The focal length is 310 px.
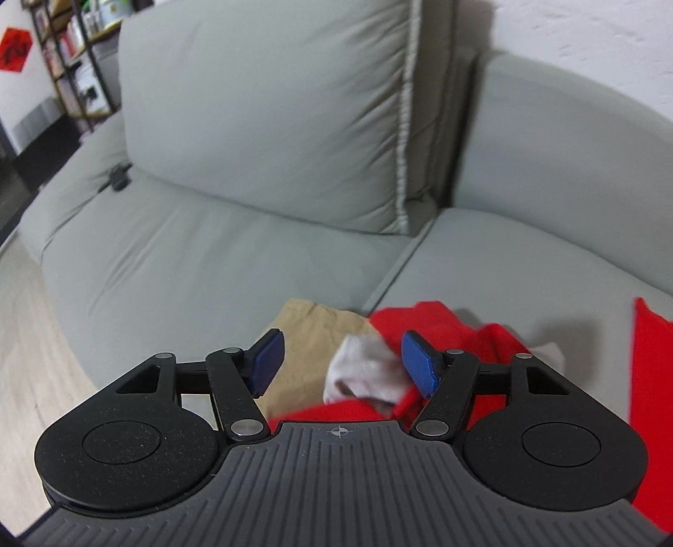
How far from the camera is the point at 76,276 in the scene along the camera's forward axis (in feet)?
1.569

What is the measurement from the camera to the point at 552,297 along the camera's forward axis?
0.365 m

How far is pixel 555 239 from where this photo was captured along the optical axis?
434 millimetres

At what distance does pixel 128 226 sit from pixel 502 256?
0.709 metres

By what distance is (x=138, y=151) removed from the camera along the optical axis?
0.621 metres

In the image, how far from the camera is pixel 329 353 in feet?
0.878

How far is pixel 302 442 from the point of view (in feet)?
0.188

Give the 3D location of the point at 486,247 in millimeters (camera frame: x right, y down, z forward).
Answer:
(216, -25, 440)

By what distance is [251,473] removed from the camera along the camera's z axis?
4.7 centimetres

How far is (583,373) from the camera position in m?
0.285

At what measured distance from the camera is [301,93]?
1.116ft

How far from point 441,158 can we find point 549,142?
0.195 metres

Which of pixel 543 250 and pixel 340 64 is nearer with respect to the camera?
pixel 340 64

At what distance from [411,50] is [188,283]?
444 millimetres

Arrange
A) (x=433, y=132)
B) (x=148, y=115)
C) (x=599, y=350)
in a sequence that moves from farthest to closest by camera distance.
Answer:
(x=148, y=115), (x=433, y=132), (x=599, y=350)

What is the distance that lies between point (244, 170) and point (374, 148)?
21.1cm

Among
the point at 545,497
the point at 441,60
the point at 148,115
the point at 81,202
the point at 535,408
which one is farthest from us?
the point at 81,202

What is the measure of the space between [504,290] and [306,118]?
34.0 cm

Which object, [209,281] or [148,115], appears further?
[148,115]

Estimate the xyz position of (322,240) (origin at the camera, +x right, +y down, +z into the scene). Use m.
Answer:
(-0.031, -0.035, 0.469)

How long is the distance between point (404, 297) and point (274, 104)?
30.4 centimetres

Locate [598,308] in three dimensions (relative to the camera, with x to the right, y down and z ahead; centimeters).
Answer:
(37.1, 6.5, 33.9)

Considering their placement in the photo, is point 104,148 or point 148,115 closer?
point 148,115
